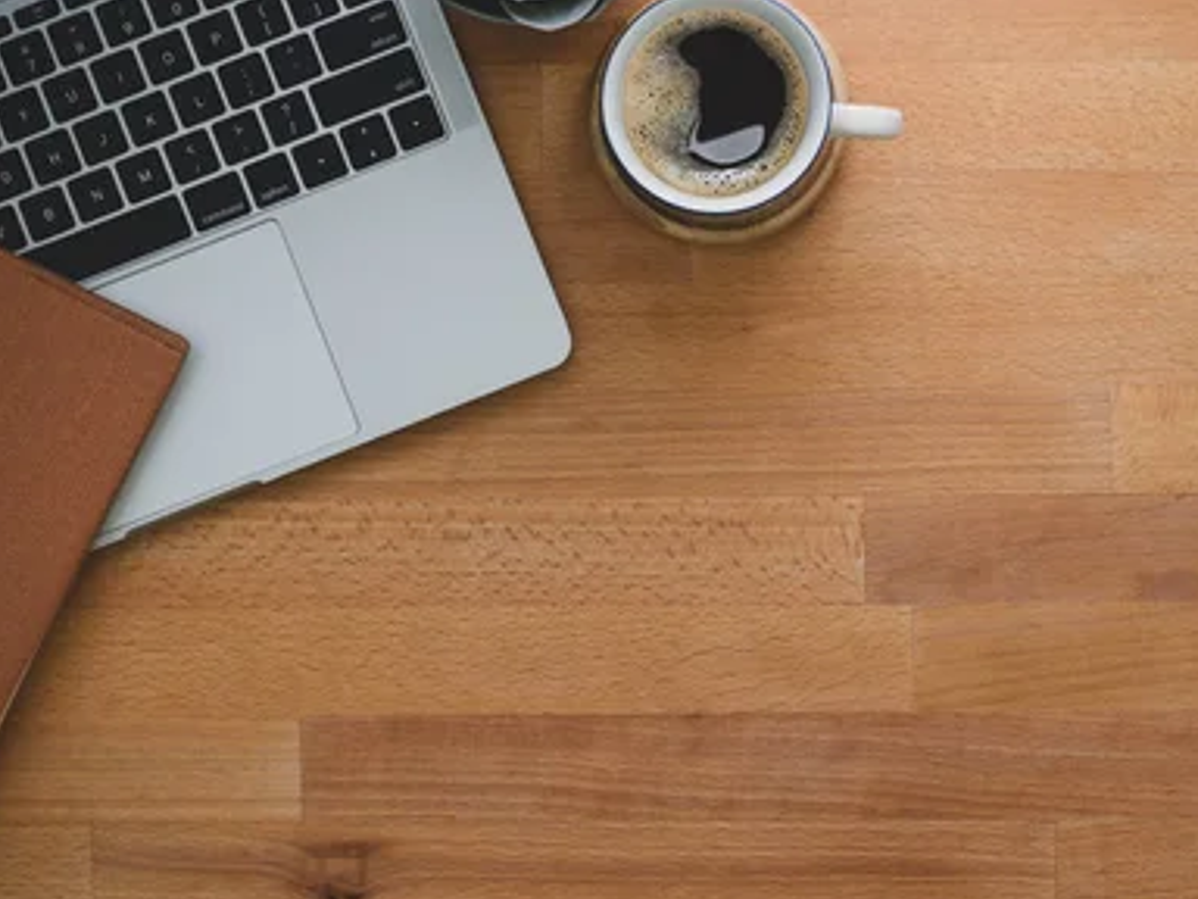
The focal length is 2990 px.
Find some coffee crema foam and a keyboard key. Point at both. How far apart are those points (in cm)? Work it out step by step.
Coffee crema foam: pixel (681, 107), depth ≈ 106.8 cm
Keyboard key: pixel (116, 241), depth ≈ 106.0 cm
Difference across the image ≈ 20.6 cm
Depth difference = 106.8 − 106.0 = 0.8 cm
Straight-line distance = √(difference across the image² + depth difference²) = √(20.6² + 0.8²) = 20.6 cm
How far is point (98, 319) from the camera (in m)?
1.057
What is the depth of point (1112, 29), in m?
1.093
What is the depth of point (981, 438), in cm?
109.5
